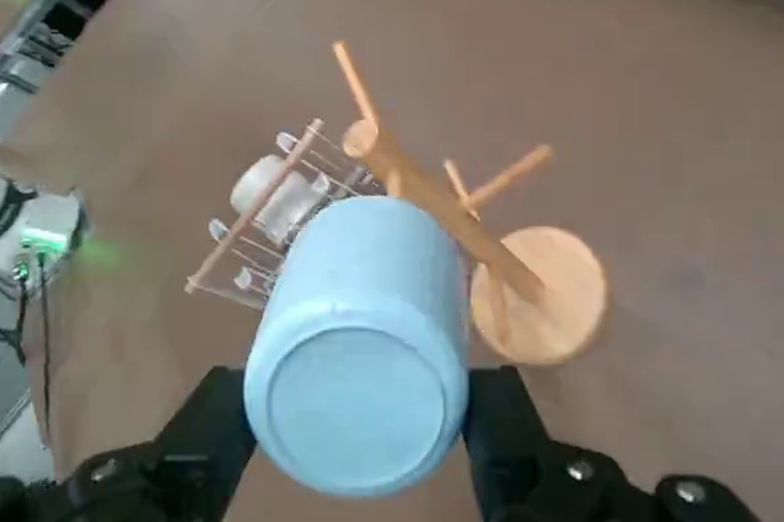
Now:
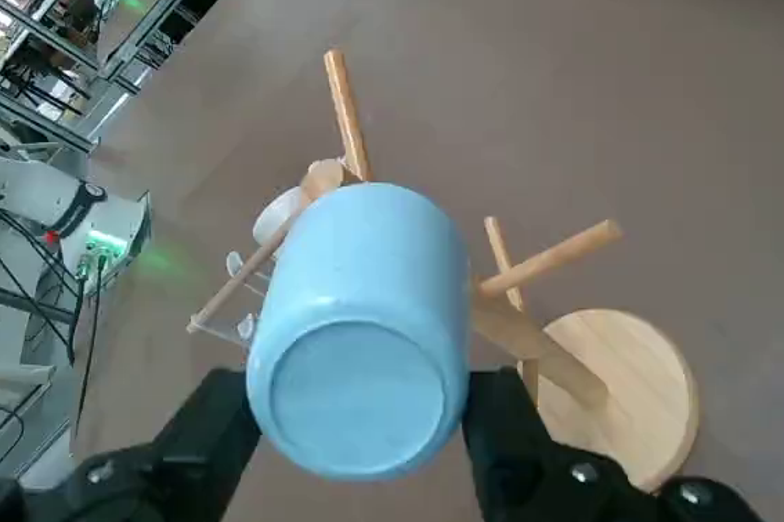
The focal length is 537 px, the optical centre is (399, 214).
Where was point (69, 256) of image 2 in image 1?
[3, 258]
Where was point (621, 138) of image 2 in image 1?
[533, 95]
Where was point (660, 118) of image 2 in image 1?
[561, 76]
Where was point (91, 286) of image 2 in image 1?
[33, 284]
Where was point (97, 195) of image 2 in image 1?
[27, 192]
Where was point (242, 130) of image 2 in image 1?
[175, 116]
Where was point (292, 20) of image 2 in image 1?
[210, 5]
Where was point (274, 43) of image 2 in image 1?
[194, 29]
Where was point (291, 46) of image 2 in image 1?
[213, 31]
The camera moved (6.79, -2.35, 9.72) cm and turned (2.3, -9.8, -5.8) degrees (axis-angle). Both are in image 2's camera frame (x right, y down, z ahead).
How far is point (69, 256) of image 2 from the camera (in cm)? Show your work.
In image 1: (3, 258)
Lens distortion: small
Corrected for the turn = (3, 258) rotated by (-2.3, 9.8, 5.8) degrees = (126, 242)
Parallax in x = 126 - 69 = 57 px
Pixels from centre = 126 - 399 = -273 px
Depth = (focal length * move right - pixels from centre * move ahead) / parallax = (537 * 6.79 - (-273) * 9.72) / 57 = (3646.23 - (-2653.56)) / 57 = 6299.79 / 57 = 110.5 cm
